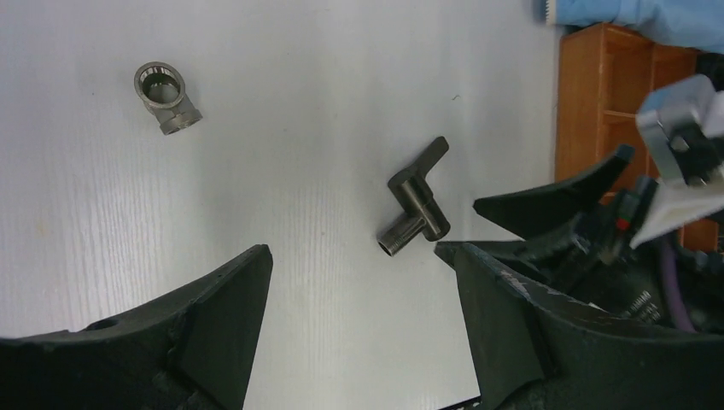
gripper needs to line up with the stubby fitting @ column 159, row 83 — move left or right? Left
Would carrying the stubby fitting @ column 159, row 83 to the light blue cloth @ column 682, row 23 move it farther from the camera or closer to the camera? Farther
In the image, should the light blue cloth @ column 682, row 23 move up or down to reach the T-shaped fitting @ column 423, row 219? Down
